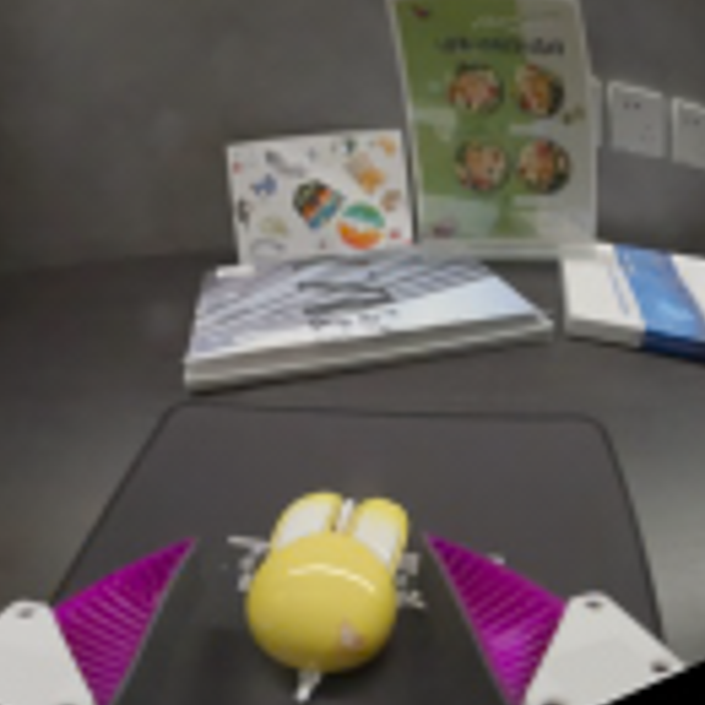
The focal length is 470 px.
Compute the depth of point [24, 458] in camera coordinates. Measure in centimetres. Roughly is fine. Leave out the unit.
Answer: 27
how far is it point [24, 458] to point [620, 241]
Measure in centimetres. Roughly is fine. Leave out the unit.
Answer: 70
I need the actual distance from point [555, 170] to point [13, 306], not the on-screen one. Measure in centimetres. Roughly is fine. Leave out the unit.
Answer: 70
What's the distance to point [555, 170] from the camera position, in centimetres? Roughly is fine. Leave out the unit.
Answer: 46
